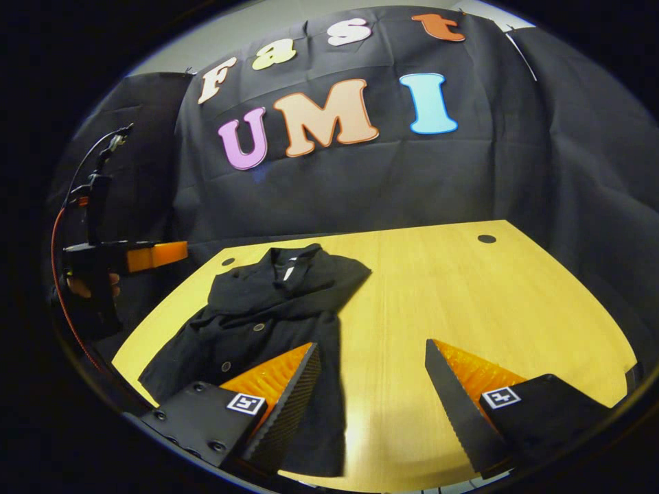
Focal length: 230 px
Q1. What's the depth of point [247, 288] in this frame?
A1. Approximately 52.2 cm.

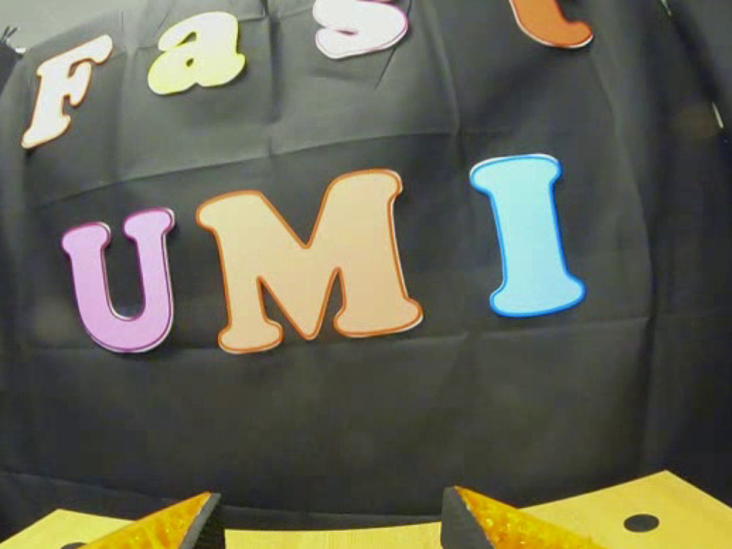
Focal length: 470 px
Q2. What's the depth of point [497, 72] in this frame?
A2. Approximately 77.5 cm.

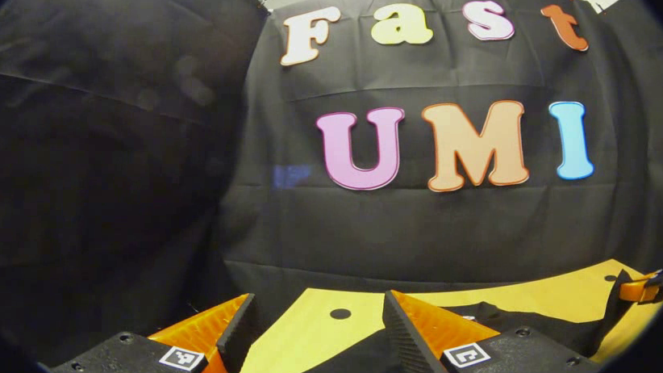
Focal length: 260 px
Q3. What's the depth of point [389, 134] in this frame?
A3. Approximately 76.6 cm.

